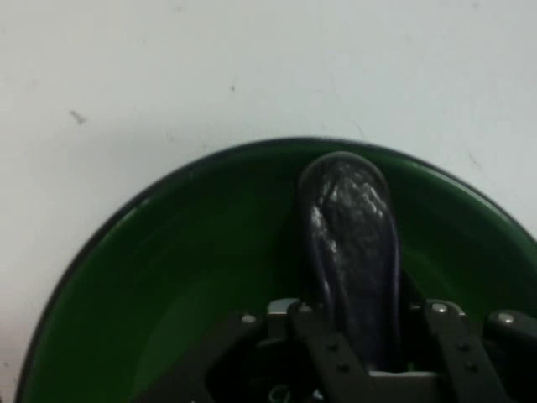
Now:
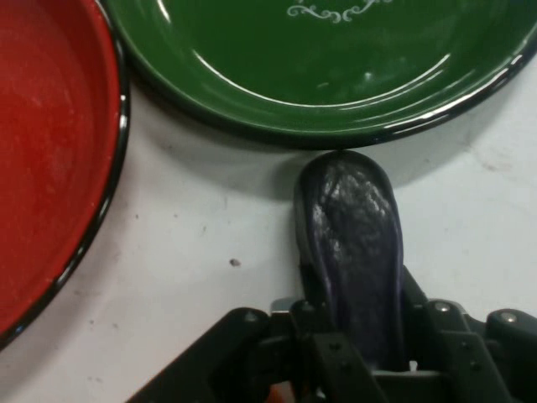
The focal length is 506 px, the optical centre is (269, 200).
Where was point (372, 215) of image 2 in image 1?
moved
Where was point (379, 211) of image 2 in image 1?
moved
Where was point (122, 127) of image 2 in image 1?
out of view
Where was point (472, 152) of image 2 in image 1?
out of view
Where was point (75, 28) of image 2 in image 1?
out of view
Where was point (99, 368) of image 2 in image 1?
out of view
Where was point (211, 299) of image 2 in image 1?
out of view
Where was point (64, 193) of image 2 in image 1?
out of view
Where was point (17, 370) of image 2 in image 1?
out of view
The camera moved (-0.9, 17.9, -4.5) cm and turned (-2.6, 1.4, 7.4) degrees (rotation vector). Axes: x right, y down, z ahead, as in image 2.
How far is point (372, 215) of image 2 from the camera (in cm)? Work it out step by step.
Same point in image 1: it moved, so can't triangulate
Depth by eye ≈ 16.9 cm
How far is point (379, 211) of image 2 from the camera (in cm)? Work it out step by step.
Same point in image 1: it moved, so can't triangulate
Depth by eye ≈ 17.0 cm
